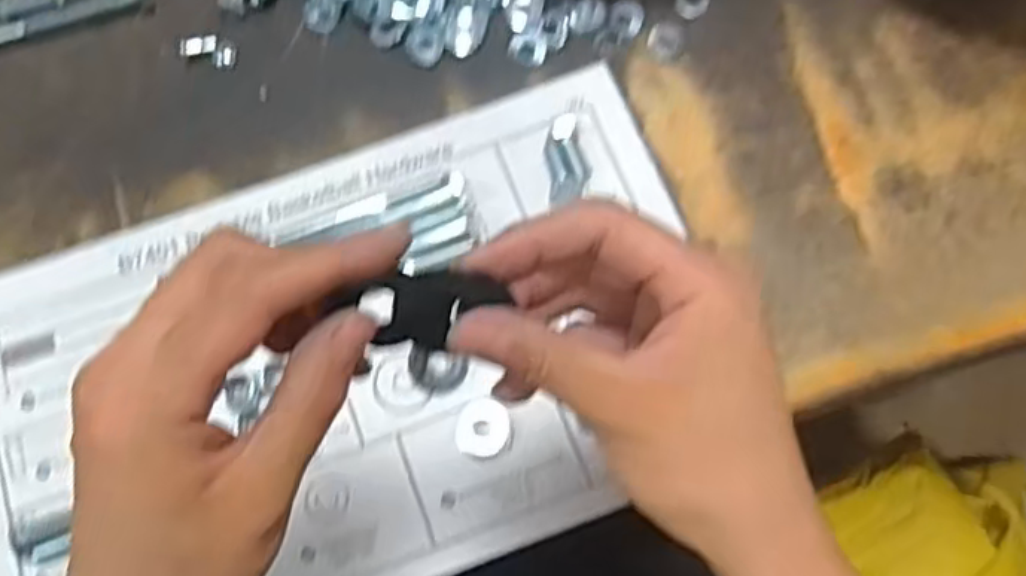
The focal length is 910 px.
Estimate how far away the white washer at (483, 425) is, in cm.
45.0
